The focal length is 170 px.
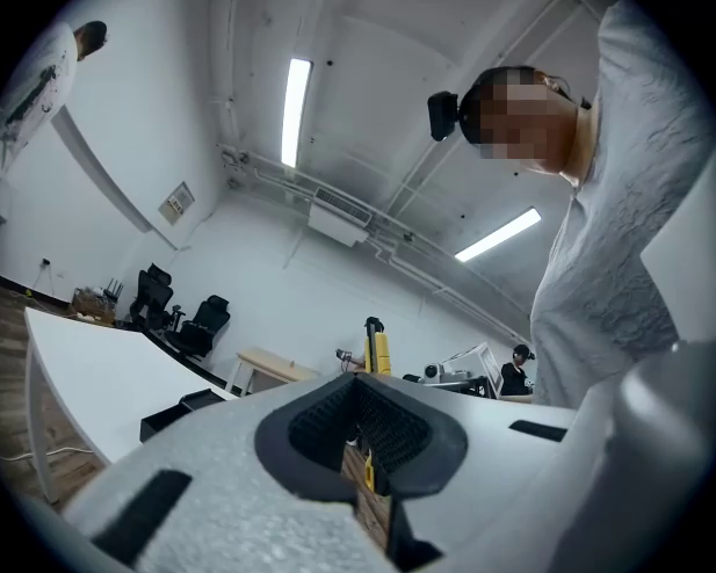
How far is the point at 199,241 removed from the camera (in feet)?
7.509

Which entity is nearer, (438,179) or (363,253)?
(438,179)

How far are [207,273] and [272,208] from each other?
1614 millimetres

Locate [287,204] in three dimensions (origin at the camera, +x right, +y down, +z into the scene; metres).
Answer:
(-1.295, -1.512, 2.918)

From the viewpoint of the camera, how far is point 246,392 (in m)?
1.992

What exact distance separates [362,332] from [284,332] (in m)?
1.247

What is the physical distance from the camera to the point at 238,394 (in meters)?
1.962

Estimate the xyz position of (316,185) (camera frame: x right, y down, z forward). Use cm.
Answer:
(-68.9, -170.2, 264.4)

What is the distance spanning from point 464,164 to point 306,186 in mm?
2428

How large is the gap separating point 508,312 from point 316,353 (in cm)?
497.0

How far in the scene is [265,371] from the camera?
1.444 meters

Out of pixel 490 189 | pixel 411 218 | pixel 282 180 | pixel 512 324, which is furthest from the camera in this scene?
pixel 512 324

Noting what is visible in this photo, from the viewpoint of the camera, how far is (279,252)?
9.047 feet

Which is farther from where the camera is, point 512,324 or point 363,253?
point 512,324

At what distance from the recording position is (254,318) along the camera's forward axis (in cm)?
239.6

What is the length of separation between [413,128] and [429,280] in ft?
7.419

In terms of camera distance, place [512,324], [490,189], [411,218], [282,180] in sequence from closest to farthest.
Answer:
1. [490,189]
2. [282,180]
3. [411,218]
4. [512,324]

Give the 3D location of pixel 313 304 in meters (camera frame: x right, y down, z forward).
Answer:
(-0.704, 0.289, 2.743)

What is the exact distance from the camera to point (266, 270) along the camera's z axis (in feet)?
8.592

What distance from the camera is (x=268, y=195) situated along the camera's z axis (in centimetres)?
283.4

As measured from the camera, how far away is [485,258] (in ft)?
10.309

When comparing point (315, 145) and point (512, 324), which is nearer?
point (315, 145)

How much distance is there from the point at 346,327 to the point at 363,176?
237.8 cm
